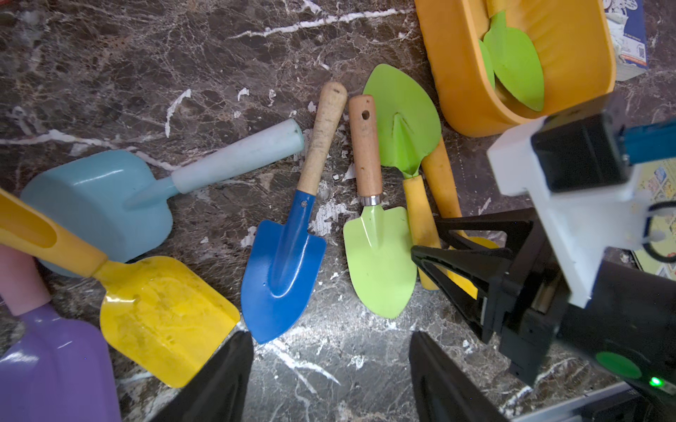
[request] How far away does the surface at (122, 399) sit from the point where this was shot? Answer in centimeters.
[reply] 17.5 centimeters from the camera.
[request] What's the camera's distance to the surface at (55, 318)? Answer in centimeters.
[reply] The depth is 16.3 centimeters.
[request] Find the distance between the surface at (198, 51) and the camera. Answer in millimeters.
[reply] 202 millimeters.
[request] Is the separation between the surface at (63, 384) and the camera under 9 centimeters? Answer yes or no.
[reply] No
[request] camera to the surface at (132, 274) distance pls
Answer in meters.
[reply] Its depth is about 0.172 meters.
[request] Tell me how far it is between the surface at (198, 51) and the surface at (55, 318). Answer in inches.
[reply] Looks like 8.5 inches.
